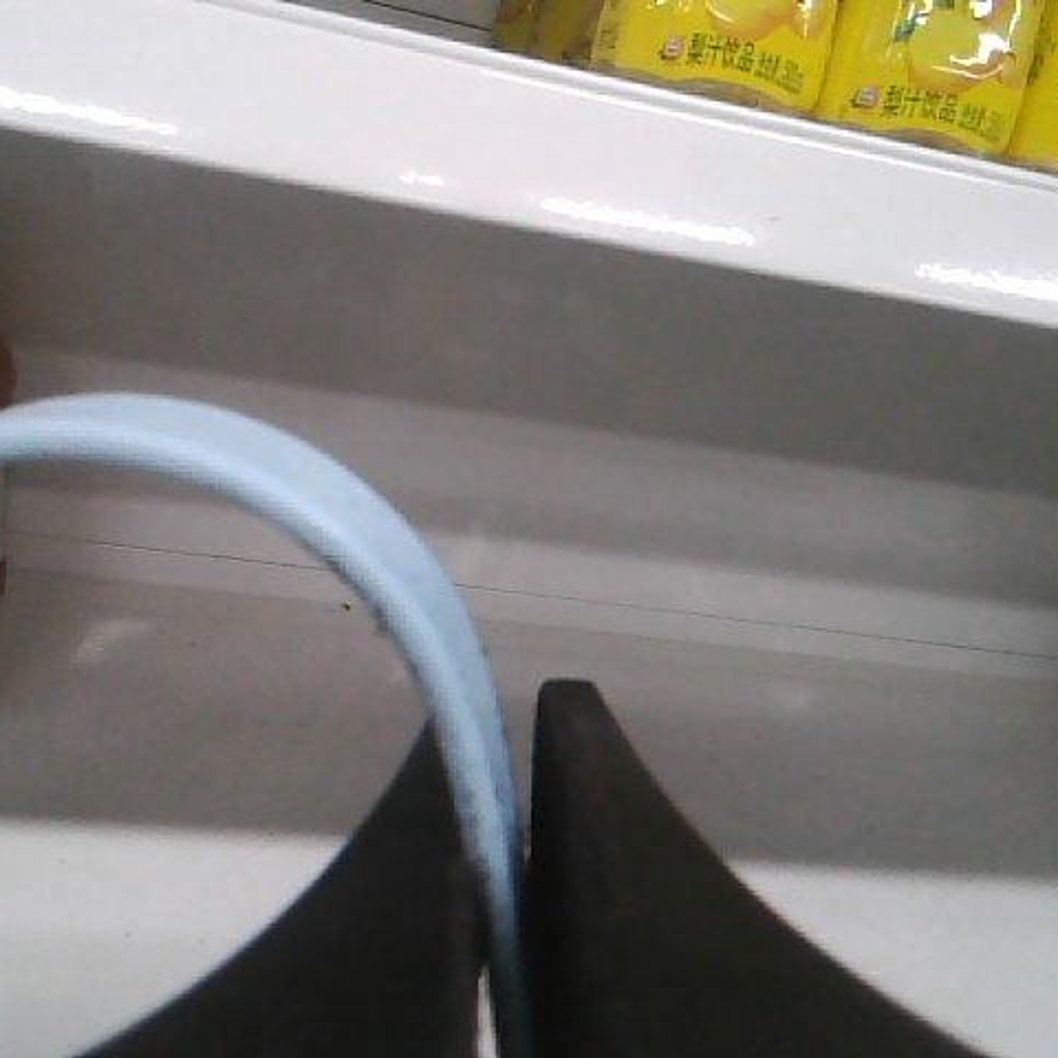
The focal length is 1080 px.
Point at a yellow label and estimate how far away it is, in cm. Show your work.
Position in the image: (933, 71)
Opposite edges: (837, 39), (1026, 80)
Size in pixels = √((1026 − 837)² + (80 − 39)²) = 193 px
Physical size ≈ 5.2 cm
Depth = focal length × physical size ÷ size in pixels = 1080 × 5.2 ÷ 193 = 29.1 cm
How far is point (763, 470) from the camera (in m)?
0.615
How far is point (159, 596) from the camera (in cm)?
59.1
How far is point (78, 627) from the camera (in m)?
0.547
